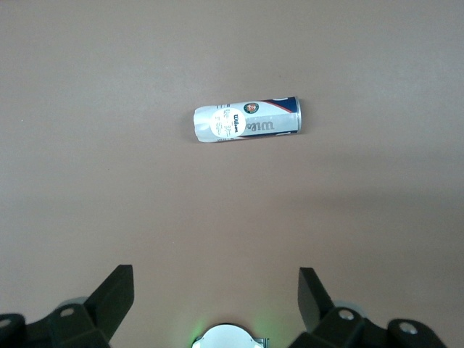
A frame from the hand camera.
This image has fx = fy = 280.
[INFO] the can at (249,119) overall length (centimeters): 21.0
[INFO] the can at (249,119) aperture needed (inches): 2.8
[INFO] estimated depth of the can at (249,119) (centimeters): 55.0
